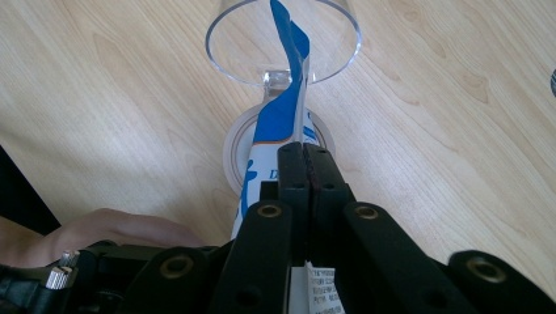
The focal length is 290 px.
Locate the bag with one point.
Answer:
(278, 114)

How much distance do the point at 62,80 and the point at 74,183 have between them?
10.6 cm

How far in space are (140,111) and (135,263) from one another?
0.713 ft

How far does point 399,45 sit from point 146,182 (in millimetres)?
300

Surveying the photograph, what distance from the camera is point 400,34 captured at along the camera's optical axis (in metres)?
0.304

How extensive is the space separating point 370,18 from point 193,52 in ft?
0.627

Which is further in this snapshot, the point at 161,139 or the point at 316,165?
the point at 161,139

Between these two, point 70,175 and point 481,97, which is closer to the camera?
point 70,175

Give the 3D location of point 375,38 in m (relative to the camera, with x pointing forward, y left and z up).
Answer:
(0.303, -0.105, 0.127)

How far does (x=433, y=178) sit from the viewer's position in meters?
0.296

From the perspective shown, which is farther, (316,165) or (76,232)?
(76,232)

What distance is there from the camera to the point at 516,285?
5.4cm

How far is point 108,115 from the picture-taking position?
0.939ft

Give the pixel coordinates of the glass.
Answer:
(282, 43)

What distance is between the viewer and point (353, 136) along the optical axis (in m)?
0.295

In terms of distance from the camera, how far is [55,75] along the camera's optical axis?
0.941 ft

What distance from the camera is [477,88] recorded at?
0.998ft

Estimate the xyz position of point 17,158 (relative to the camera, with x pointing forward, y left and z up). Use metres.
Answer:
(0.281, 0.258, -0.002)

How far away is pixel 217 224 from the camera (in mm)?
283
